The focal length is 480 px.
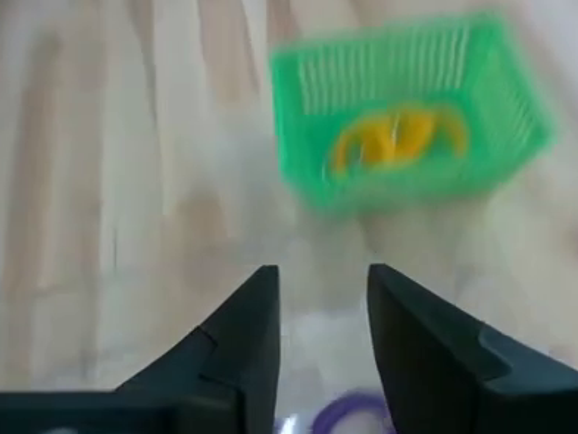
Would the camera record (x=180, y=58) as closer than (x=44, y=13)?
Yes

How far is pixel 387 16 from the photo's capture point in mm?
410

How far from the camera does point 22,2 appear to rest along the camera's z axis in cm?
50.1

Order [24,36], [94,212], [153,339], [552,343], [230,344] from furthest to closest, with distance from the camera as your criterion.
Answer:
1. [24,36]
2. [94,212]
3. [153,339]
4. [552,343]
5. [230,344]

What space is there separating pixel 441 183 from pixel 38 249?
280 mm

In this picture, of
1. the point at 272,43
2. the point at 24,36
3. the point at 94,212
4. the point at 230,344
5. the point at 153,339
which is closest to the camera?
the point at 230,344

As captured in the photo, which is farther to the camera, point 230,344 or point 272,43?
point 272,43

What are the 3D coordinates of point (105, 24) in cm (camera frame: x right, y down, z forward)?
(-17.9, -18.8, 46.0)

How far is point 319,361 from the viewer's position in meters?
0.277

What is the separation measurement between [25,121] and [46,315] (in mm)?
187

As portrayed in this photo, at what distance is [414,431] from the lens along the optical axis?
0.267 ft

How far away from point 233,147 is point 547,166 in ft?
0.723

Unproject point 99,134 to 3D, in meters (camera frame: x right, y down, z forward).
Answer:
(-0.155, -0.067, 0.388)

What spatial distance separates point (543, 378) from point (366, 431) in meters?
0.216

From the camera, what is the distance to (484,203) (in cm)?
31.0

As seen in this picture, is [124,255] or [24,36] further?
[24,36]

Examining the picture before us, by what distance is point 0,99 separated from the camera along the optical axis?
42.7 centimetres

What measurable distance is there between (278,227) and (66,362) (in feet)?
0.518

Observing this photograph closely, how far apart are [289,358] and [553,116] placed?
9.75 inches

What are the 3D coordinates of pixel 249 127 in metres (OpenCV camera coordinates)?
(-0.031, -0.070, 0.370)

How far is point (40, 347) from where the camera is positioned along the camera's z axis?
12.01 inches

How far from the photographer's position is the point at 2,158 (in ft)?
1.281

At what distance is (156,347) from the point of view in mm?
294
